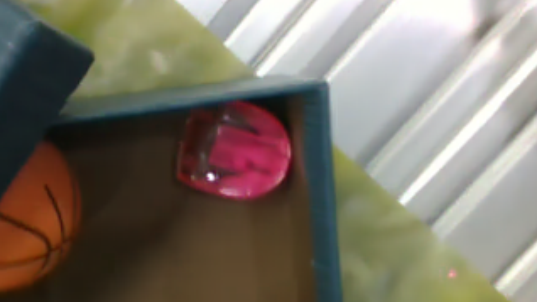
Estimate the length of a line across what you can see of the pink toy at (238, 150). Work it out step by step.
Real size: about 4.1 cm
Endpoints: (184, 137), (289, 163)
Size in pixels = sqrt((289 - 184)^2 + (163 - 137)^2) = 108 px
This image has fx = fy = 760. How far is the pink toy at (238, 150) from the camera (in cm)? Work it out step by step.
Distance = focal length * real size / size in pixels = 760 * 4.1 / 108 = 28.9 cm
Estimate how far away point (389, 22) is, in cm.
29.6
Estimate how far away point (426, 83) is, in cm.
30.3
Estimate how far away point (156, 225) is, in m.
0.31
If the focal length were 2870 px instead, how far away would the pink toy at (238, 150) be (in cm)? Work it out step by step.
Distance = focal length * real size / size in pixels = 2870 * 4.1 / 108 = 109.0 cm
